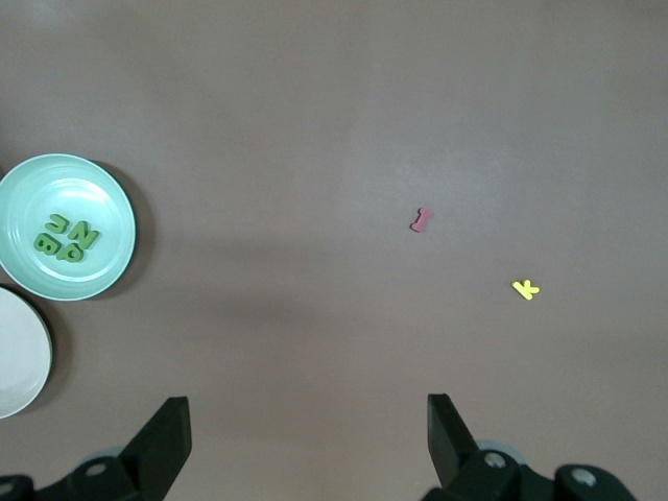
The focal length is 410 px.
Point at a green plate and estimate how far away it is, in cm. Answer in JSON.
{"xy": [22, 188], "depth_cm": 54.6}
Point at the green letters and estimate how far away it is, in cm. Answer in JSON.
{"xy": [84, 236], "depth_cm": 55.8}
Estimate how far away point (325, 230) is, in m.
0.564
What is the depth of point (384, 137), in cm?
55.1
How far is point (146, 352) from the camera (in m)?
0.584
